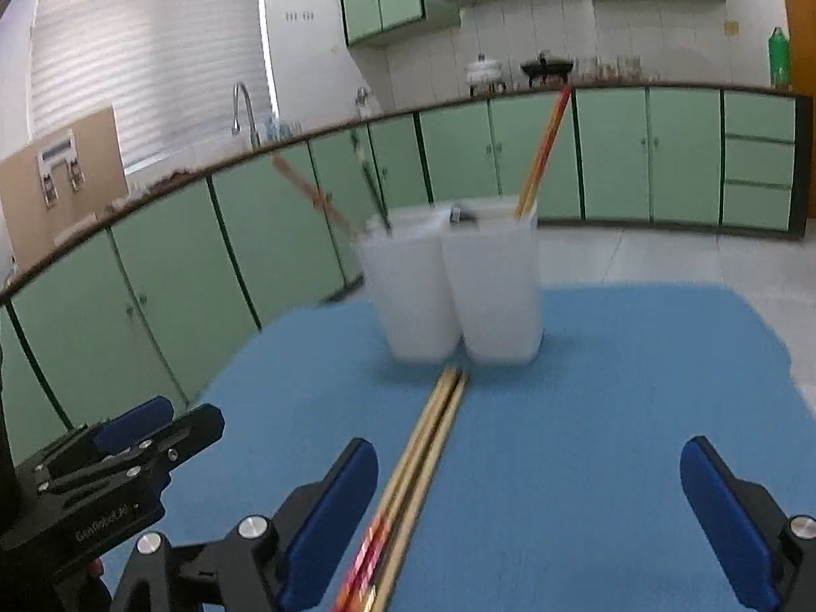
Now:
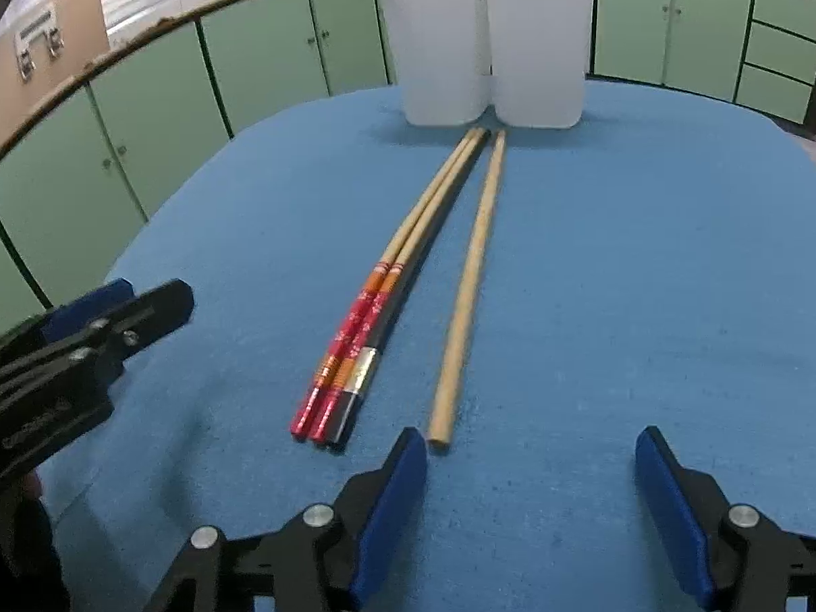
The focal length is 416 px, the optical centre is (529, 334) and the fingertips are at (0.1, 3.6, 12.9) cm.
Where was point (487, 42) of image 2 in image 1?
[449, 293]
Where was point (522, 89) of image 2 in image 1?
[484, 333]
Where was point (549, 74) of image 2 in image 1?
[505, 320]
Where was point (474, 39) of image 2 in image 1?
[437, 291]
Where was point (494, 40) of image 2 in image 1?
[453, 291]
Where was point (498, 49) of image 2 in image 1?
[458, 299]
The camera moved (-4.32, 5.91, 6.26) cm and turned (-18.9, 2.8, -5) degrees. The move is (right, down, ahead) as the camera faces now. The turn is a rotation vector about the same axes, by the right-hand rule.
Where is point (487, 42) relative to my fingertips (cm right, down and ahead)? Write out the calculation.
In image 1: (449, 293)
Lens distortion: too large to triangulate
Depth ≈ 24.0 cm
Right of the camera ≈ -3.0 cm
Down from the camera ≈ -20.7 cm
From the fingertips = (right, down, depth) - fingertips = (-3.0, -20.7, 24.0) - (0.1, 3.6, 12.9) = (-3.1, -24.3, 11.1) cm
Is that point where the fingertips would close? no
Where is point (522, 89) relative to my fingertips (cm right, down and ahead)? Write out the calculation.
In image 1: (484, 333)
Lens distortion: too large to triangulate
Depth ≈ 25.8 cm
Right of the camera ≈ -0.5 cm
Down from the camera ≈ -17.4 cm
From the fingertips = (right, down, depth) - fingertips = (-0.5, -17.4, 25.8) - (0.1, 3.6, 12.9) = (-0.6, -21.0, 12.9) cm
Is that point where the fingertips would close? no
